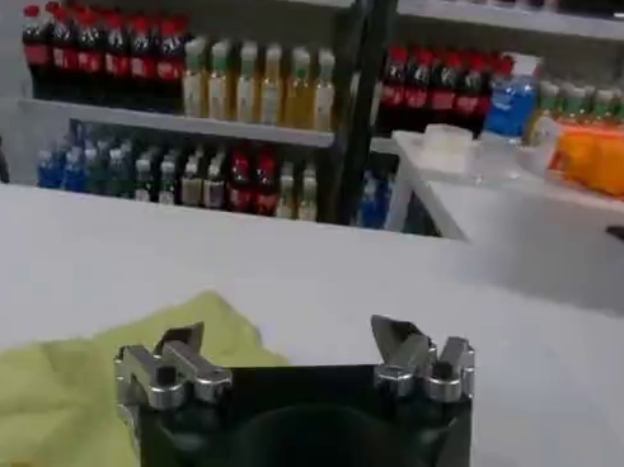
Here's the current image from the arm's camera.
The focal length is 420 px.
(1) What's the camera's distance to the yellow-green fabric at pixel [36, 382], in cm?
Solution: 25.2
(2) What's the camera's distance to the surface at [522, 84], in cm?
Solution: 69.7
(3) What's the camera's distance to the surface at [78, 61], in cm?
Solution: 109.8
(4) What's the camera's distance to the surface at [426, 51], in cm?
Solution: 117.5
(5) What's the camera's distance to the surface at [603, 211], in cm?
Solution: 72.7
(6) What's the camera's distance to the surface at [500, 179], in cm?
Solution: 76.4
